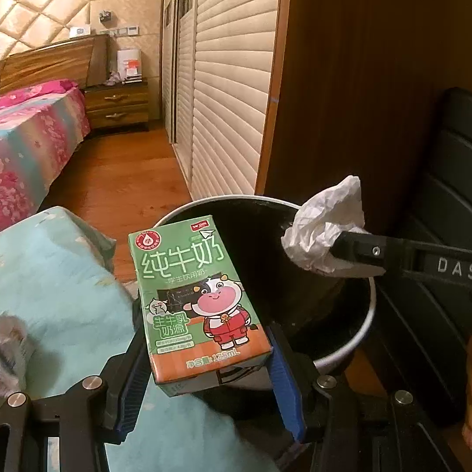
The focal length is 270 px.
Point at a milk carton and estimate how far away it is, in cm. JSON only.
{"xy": [196, 294], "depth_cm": 11.3}
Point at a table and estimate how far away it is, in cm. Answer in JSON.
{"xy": [39, 269], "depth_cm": 23.5}
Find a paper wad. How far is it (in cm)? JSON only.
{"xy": [0, 352], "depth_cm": 13.4}
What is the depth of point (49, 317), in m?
0.199
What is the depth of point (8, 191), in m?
0.675
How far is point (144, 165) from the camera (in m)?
1.543
